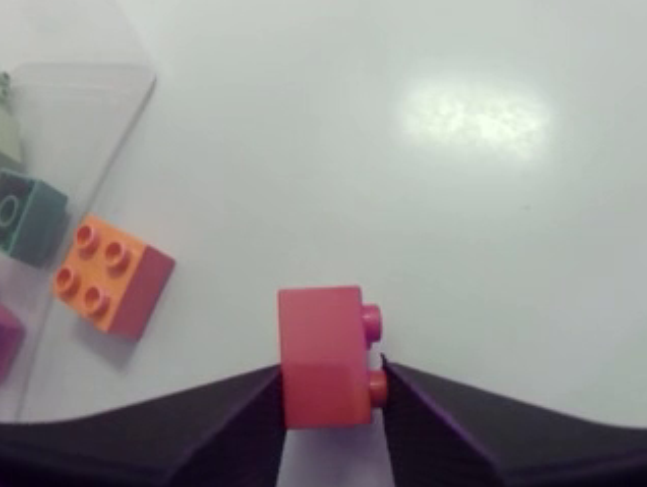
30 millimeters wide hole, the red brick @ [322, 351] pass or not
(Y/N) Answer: Y
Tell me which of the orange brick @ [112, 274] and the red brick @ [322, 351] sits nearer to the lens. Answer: The red brick
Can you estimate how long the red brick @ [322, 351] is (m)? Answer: 0.030 meters
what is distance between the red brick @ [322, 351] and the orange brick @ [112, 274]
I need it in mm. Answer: 80 millimeters
